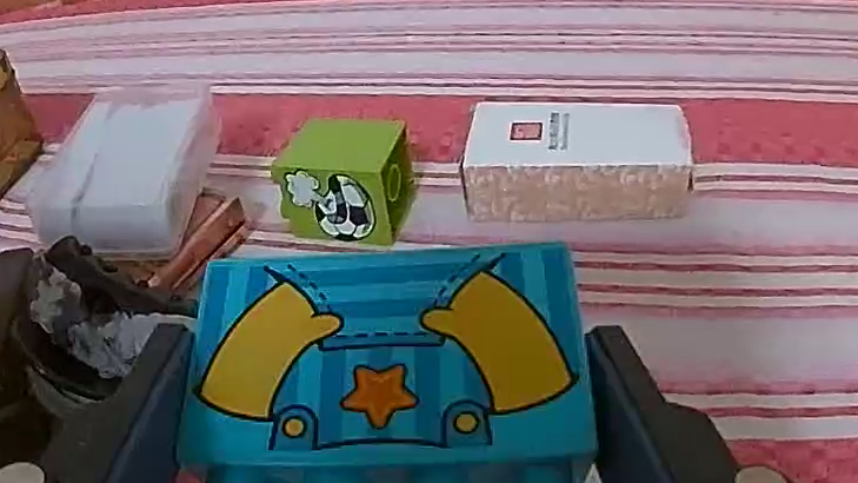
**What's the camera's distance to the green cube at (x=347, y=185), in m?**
Maybe 0.238 metres.

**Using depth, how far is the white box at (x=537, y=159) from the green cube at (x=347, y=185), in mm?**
Looks like 63 millimetres.

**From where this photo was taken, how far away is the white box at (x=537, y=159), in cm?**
23.5 centimetres or so.

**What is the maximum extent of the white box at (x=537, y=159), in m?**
I'd put the white box at (x=537, y=159) at 0.076 metres.

